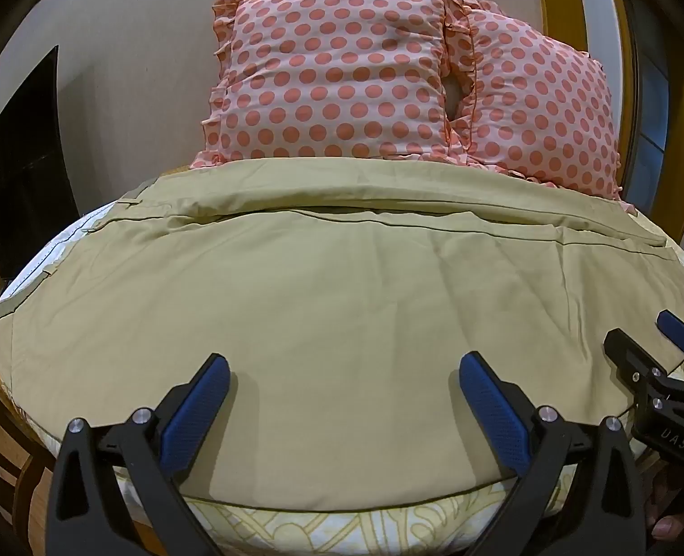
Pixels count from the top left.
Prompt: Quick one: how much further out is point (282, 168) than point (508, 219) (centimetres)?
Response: 11.4 centimetres.

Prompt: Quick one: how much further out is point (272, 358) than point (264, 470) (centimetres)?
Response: 4.3 centimetres.

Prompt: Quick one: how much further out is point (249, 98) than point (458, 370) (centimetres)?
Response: 27.8 centimetres.

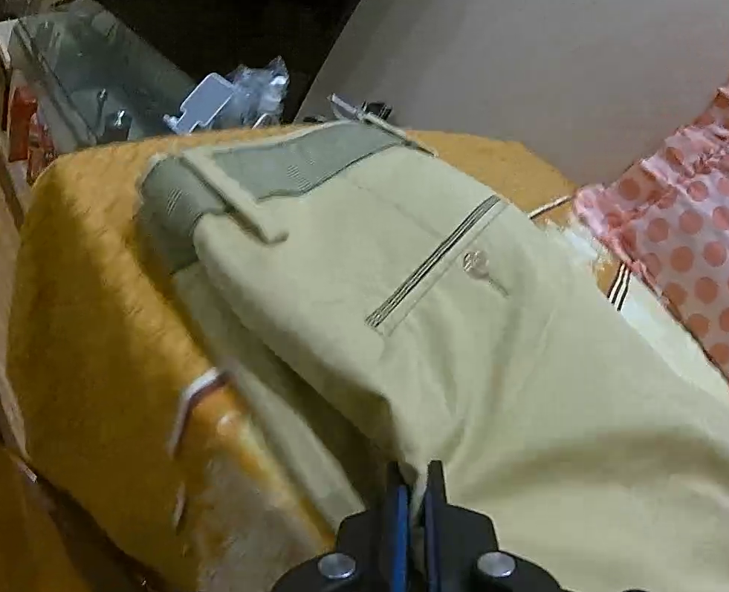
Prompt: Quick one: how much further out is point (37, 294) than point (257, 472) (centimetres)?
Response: 7.8 centimetres.

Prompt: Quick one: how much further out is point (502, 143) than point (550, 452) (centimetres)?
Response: 38.2 centimetres.

